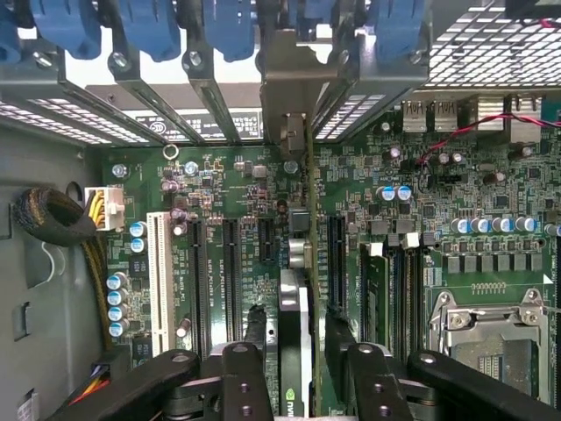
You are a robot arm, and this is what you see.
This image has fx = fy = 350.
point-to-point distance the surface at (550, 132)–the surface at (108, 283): 0.280 m
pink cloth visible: no
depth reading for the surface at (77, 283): 0.185 m
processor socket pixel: (491, 341)
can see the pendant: no
